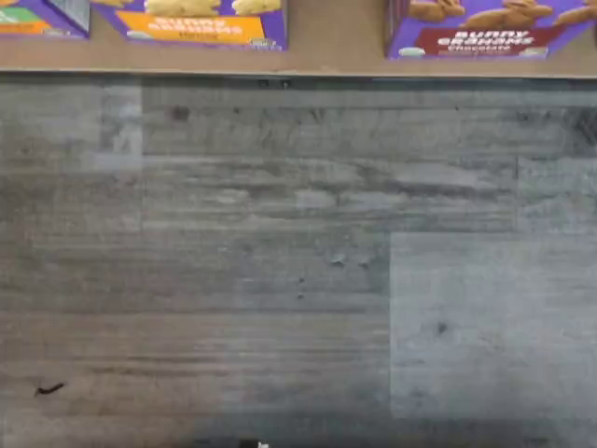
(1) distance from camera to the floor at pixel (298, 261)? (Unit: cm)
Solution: Roughly 56.3 cm.
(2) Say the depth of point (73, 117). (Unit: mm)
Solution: Roughly 562 mm from the viewpoint.
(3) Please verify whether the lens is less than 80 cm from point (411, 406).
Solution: Yes
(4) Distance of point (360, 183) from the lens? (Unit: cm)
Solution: Maybe 56.2 cm.
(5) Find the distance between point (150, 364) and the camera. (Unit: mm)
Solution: Looks like 565 mm.
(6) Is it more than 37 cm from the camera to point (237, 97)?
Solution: Yes
